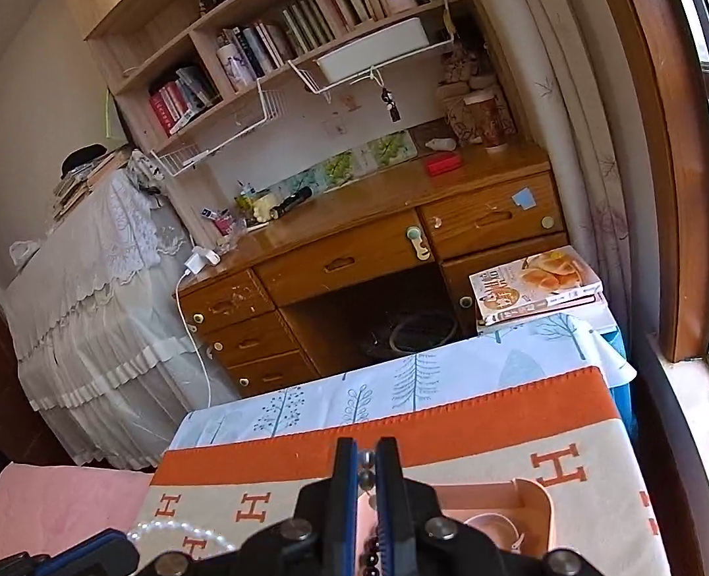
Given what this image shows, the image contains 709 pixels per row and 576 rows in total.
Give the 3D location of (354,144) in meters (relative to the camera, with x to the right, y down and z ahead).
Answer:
(-0.001, -0.540, 1.441)

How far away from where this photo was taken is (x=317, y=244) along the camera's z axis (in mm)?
1074

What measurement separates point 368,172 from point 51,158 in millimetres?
1492

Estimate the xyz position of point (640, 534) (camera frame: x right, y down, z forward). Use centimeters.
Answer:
(22.9, 18.6, 21.4)

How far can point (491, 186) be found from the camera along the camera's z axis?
88.6cm

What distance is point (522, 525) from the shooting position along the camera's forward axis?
0.277 meters

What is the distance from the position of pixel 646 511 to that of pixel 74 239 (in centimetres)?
188.7

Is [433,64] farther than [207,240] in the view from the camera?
No

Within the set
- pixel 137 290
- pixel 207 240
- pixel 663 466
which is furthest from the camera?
pixel 207 240

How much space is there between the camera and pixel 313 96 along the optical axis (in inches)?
53.94

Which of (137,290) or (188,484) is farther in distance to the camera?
(137,290)

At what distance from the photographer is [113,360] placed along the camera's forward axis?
4.478ft

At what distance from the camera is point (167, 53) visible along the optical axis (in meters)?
1.099

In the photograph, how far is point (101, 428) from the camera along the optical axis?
1.585 m

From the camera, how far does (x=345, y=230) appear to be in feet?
3.392

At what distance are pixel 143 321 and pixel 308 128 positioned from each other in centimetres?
92.0

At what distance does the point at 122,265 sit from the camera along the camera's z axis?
1305mm

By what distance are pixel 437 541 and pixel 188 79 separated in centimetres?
156.3

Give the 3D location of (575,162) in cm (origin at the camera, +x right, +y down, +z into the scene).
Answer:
(49.6, -30.2, 79.1)

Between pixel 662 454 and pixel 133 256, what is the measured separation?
5.709 ft

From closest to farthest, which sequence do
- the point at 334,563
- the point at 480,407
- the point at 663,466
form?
the point at 334,563 < the point at 480,407 < the point at 663,466

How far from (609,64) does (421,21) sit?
56.2cm
